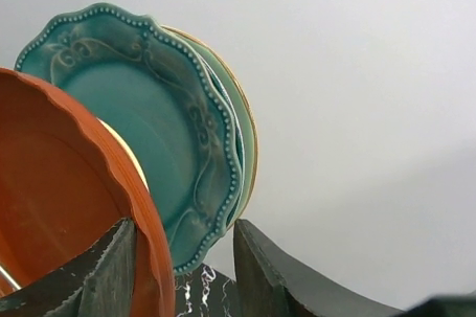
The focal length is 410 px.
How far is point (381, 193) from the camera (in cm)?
62.0
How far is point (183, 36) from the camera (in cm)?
29.8
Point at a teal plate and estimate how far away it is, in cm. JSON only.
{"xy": [134, 73], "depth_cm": 28.8}
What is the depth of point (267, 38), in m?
0.521
